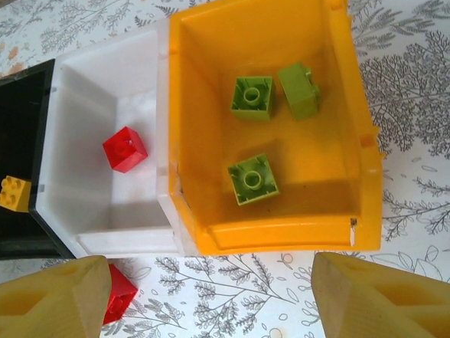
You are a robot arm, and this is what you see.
If the hand keeps moving straight where it points, how far until the fingertips are level with the white bin near (91, 201) (centimeters)? Reply in plain English. About 16.4 centimeters, forward only.
Quick check: fingertips to the orange-yellow bin near (281, 235), along the approach axis, how far (centimeters)? Reply in plain English. Estimated 8.5 centimeters.
How far left/right must the TCP travel to sit in line with the white bin near (91, 201) (centimeters)? Reply in plain English. Something like 10.8 centimeters to the left.
Is the gripper currently to the right of the orange-yellow bin near (281, 235), so that it must move left? True or false? false
